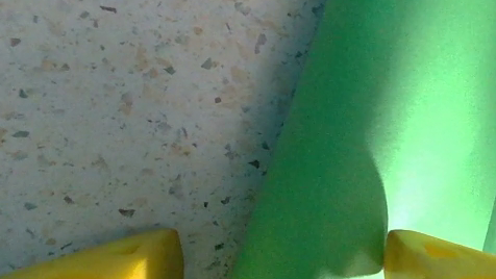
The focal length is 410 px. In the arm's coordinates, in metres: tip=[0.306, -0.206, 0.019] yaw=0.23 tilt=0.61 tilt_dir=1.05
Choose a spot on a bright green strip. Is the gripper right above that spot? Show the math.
Bright green strip: pixel (430, 60)
Spot straight below the gripper: (280, 251)
Gap right in the picture ≈ 0.033 m
Gap up in the picture ≈ 0.044 m
Picture right, in the arm's axes = (cos(yaw), sin(yaw)) = (cos(0.23), sin(0.23)) = (0.974, 0.228)
Picture up, in the arm's axes = (-sin(yaw), cos(yaw)) = (-0.228, 0.974)
Move = gap right × picture right + gap up × picture up = 0.033 × (0.974, 0.228) + 0.044 × (-0.228, 0.974) = (0.022, 0.050) m
Target = tip + move = (0.306, -0.206) + (0.022, 0.050) = (0.328, -0.156) m
Distance to move = √(0.022² + 0.050²) = 0.055 m
Lined up (within 0.02 m)? 0.055 ≥ 0.02, so no
